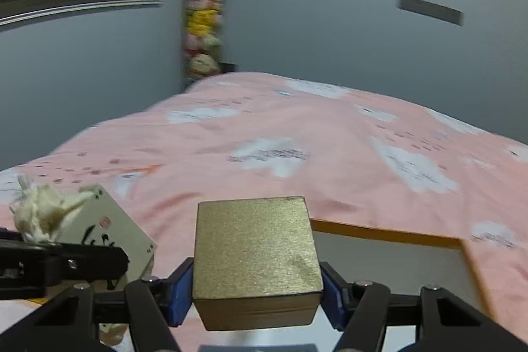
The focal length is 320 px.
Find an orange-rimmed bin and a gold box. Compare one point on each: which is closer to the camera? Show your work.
Orange-rimmed bin: at (390, 237), depth ≈ 33.4 cm
Gold box: at (257, 249), depth ≈ 13.0 cm
Compare the depths: 13.0 < 33.4
Closer: gold box
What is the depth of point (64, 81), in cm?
133.0
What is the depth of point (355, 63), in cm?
194.7
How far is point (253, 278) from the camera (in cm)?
12.1
